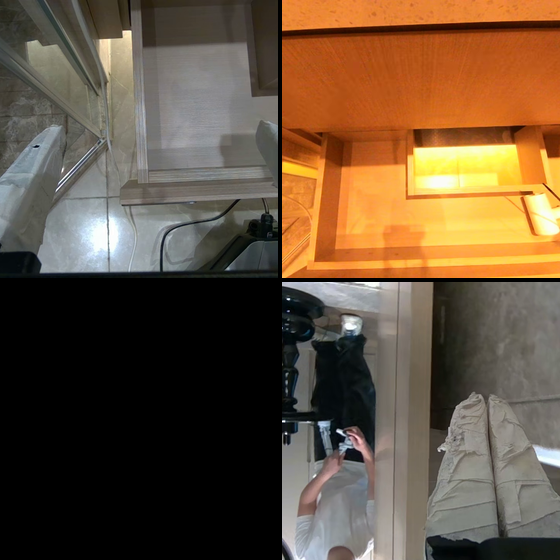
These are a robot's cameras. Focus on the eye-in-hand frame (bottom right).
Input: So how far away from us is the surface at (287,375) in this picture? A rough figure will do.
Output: 105 cm
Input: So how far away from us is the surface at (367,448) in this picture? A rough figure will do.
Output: 123 cm
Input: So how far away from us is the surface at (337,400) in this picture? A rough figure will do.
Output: 129 cm
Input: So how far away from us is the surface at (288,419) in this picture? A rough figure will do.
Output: 103 cm
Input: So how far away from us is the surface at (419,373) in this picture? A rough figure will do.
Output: 53 cm
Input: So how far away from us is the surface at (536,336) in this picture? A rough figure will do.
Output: 33 cm
